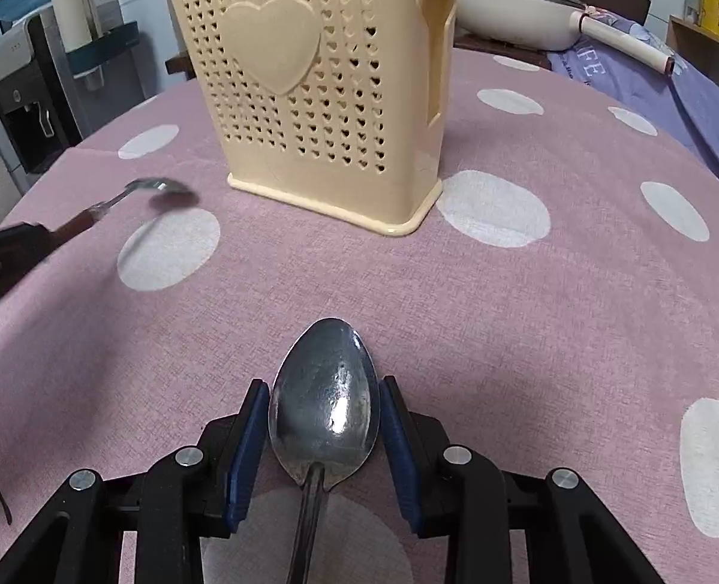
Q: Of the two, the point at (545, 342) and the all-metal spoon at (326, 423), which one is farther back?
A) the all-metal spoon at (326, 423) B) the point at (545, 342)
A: B
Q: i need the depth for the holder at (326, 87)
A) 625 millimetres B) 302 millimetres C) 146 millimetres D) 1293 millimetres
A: C
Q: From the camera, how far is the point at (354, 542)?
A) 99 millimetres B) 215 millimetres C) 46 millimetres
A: A
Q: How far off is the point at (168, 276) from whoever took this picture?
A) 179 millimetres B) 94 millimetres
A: A
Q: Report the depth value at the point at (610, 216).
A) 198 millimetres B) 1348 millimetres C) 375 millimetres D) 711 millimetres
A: A
